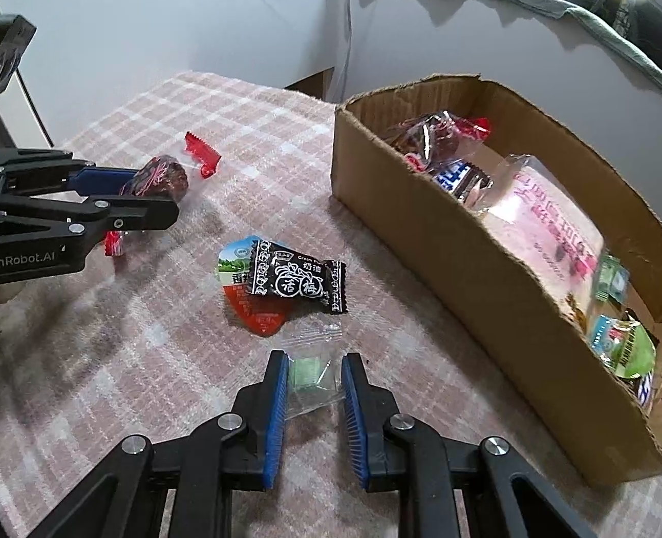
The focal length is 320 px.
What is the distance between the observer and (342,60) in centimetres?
63.3

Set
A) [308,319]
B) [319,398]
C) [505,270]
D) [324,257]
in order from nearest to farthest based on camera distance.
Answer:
[505,270] → [319,398] → [308,319] → [324,257]

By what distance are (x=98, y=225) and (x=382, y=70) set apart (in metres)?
0.684

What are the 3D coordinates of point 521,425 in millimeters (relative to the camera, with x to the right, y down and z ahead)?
(98, 77, 123)

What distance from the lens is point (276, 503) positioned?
0.102 metres

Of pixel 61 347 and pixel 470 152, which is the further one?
pixel 470 152

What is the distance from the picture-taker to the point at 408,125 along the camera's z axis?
6.67 inches

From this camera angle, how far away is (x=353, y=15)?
525 mm

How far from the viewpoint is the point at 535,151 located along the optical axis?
206 mm

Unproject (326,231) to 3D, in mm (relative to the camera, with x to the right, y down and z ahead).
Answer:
(-2, -22, 183)

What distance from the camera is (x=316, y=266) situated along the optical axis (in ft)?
0.503

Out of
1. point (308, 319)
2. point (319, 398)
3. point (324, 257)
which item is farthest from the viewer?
point (324, 257)

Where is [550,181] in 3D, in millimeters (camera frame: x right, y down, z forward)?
(145, -59, 165)

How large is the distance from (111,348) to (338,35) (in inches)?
29.17

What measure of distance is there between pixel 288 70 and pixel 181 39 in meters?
0.268

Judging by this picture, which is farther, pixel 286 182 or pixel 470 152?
pixel 286 182

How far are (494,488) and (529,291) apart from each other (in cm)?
7.2

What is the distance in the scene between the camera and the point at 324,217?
18.9cm

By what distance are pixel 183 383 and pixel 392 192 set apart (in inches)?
5.21

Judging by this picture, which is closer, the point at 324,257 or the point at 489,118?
the point at 324,257

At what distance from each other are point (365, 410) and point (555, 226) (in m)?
0.142

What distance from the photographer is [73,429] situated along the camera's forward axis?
10.3 cm

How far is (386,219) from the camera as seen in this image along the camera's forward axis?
16.1 centimetres
